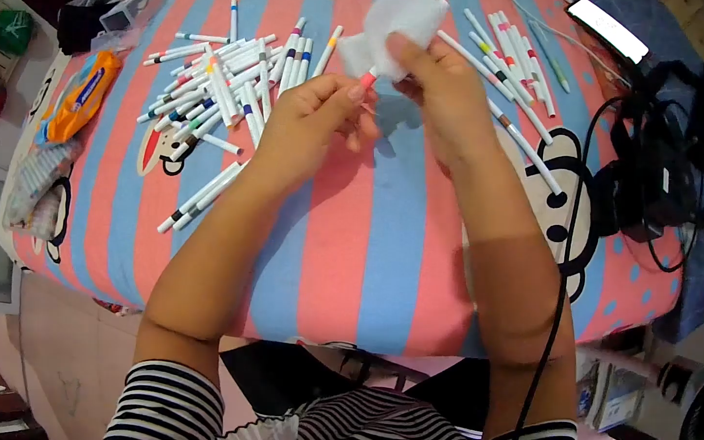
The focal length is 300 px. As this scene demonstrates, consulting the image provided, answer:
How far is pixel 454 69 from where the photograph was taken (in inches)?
7.98

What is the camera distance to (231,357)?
1.577 feet

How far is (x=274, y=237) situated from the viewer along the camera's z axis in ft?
0.961

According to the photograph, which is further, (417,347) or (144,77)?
(144,77)

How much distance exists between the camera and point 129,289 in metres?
0.316

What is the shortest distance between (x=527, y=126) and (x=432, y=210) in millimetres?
156

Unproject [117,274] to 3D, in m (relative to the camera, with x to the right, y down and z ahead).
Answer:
(-0.315, 0.079, 0.312)

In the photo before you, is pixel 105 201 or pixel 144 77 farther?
pixel 144 77

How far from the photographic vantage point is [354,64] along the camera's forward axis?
22.2 centimetres

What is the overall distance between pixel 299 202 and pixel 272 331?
0.495 ft

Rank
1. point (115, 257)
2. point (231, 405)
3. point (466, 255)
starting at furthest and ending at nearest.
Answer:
point (231, 405)
point (115, 257)
point (466, 255)

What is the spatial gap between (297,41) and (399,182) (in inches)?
9.09

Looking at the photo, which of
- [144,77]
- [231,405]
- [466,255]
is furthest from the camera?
[231,405]

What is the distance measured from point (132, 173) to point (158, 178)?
0.051m

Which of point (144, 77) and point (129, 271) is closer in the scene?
point (129, 271)

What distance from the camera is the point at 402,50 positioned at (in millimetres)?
199

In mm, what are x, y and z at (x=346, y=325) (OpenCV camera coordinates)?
(-3, 108, 295)

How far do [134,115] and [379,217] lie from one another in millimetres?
388

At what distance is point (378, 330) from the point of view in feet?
0.962

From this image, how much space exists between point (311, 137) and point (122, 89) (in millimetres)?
417

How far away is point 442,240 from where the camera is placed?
0.919 feet

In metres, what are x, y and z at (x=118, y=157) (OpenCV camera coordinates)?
(-0.334, -0.089, 0.330)

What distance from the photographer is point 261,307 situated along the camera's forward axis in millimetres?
304
